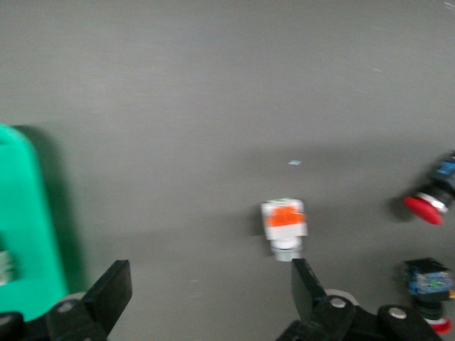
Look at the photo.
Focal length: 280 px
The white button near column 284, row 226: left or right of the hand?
right
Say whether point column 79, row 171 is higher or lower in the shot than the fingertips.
higher
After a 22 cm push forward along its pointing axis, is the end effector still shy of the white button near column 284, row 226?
no
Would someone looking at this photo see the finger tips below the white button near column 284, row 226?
yes
